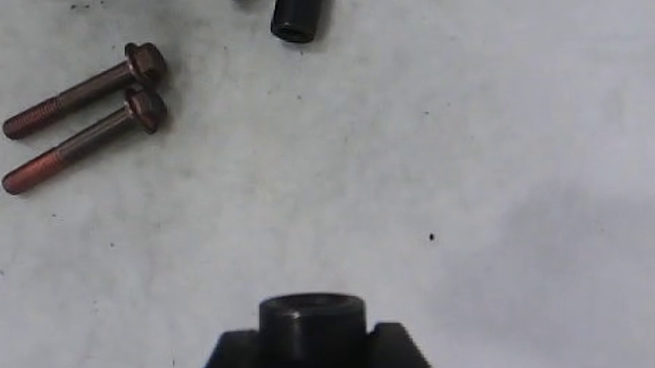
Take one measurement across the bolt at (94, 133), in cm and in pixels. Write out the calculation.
Actual size ≈ 6.9 cm
Edge pixels: (9, 172), (164, 102)
Size in the image = √((164 - 9)² + (172 - 102)²) = 170 px
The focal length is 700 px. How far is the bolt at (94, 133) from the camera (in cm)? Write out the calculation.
Distance from the camera = focal length · actual size / size in the image = 700 · 6.9 / 170 = 28.4 cm
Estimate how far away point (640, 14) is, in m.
0.25
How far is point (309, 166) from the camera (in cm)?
26.3
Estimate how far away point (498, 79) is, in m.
0.26
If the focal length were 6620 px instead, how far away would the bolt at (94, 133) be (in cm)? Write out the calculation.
Distance from the camera = focal length · actual size / size in the image = 6620 · 6.9 / 170 = 268.7 cm
